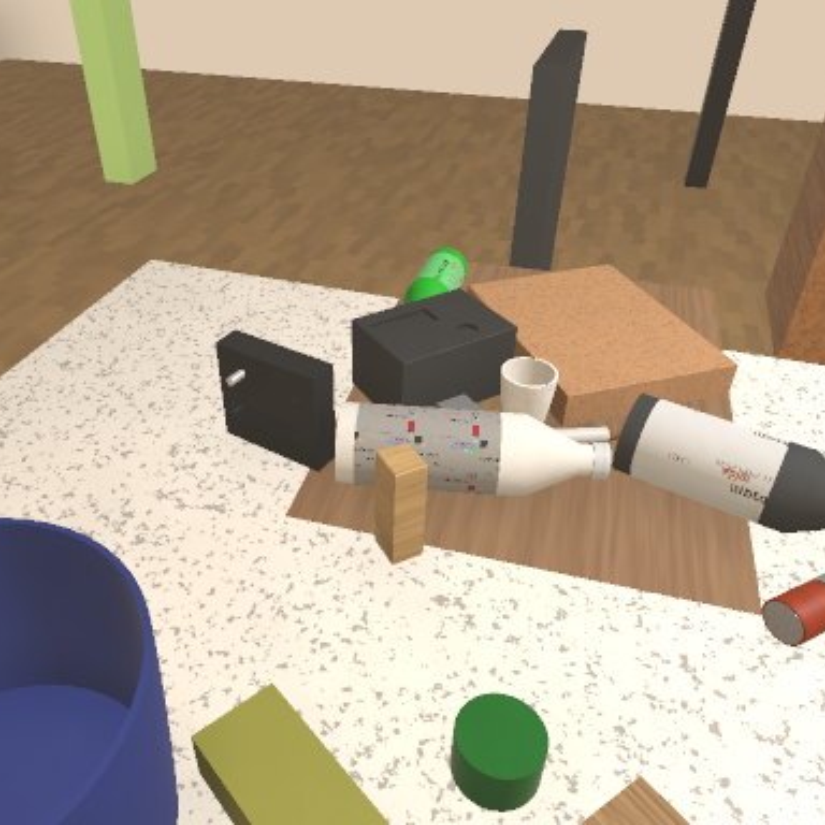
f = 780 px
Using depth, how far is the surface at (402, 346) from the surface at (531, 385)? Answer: 13.4 cm.
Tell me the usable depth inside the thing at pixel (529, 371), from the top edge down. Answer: 4.6 cm.
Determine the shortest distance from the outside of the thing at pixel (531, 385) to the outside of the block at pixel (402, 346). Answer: 1.6 cm.
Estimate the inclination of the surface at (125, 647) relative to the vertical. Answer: 3 deg.
